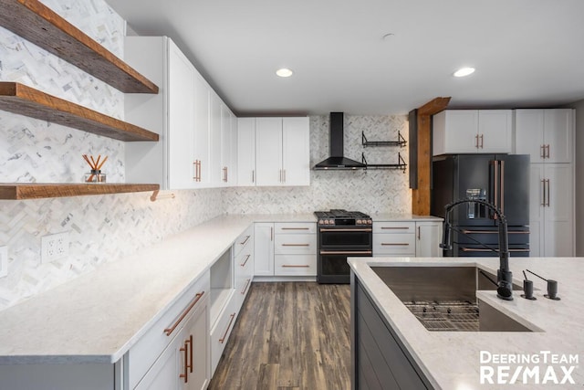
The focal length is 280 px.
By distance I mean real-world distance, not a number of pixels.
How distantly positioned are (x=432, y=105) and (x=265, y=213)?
9.03 ft

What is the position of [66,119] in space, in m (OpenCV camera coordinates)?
(-0.95, -0.32, 1.16)

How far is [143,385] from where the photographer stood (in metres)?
0.96

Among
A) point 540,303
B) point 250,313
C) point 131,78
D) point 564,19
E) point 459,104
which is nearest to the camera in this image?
point 540,303

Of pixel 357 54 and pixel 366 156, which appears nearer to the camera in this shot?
pixel 357 54

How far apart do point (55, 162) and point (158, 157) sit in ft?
1.71

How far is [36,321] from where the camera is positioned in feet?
3.14

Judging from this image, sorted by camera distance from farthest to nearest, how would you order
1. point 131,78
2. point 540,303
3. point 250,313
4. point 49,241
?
point 250,313
point 131,78
point 49,241
point 540,303

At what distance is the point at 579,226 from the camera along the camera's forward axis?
3539 mm

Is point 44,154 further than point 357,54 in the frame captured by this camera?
No

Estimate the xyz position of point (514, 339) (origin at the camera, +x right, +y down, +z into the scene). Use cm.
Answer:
(63, 41, 78)

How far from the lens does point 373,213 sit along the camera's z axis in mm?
4230

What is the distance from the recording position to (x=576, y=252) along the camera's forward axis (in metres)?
3.61

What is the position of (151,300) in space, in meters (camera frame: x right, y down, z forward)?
(-0.57, 0.43, 1.12)

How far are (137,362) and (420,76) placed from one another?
303cm

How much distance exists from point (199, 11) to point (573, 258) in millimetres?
2703

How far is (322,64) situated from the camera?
94.9 inches

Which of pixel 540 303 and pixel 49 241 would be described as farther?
pixel 49 241

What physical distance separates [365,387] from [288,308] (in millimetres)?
1721

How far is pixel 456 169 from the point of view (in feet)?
11.1

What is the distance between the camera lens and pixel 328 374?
1970 mm

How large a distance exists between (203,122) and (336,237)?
7.02ft

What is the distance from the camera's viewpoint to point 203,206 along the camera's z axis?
3389 mm
